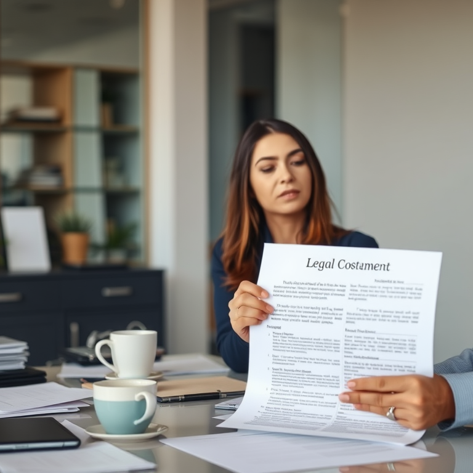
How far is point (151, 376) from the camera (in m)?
1.789
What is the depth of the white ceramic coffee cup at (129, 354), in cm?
164.6
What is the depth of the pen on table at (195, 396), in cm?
160.9
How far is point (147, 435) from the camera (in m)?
1.246
